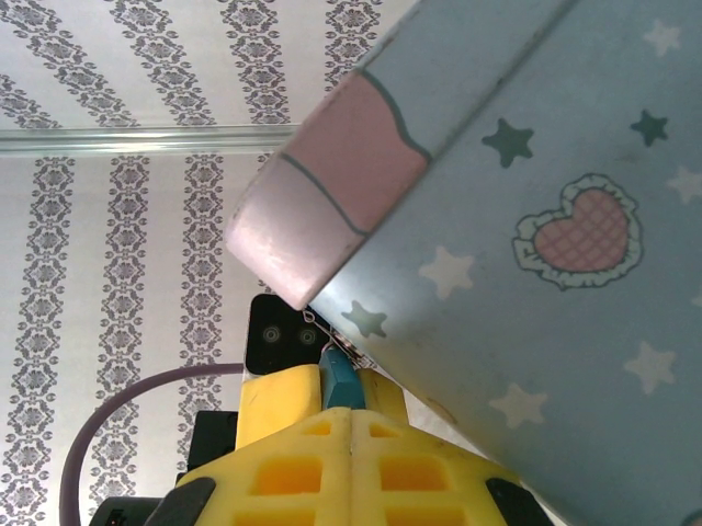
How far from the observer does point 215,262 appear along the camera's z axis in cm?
77.1

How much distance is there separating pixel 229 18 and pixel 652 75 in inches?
23.65

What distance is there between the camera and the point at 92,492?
680 mm

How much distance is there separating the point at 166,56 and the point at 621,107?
68.4cm

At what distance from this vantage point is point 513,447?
0.230 ft

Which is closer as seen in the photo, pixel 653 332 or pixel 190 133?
pixel 653 332

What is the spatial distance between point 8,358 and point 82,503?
0.881 ft

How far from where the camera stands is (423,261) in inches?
2.66

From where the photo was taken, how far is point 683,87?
0.061 m

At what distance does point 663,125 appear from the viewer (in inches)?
2.43

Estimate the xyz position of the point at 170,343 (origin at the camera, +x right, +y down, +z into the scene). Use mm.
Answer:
(-309, 130, 736)

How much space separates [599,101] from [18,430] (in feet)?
2.952

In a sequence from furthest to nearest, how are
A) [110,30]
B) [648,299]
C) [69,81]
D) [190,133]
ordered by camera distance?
[190,133], [69,81], [110,30], [648,299]

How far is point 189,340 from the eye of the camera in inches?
29.11

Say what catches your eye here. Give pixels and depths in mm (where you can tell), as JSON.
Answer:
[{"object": "patterned wall", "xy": [110, 219], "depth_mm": 772}, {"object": "purple cable", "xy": [127, 393]}, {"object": "star-and-heart printed box", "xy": [548, 164], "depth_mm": 64}]

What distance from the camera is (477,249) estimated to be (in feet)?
0.215

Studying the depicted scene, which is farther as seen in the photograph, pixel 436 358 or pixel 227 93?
pixel 227 93

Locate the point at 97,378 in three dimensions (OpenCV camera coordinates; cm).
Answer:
(-42.6, 18.6, 71.6)
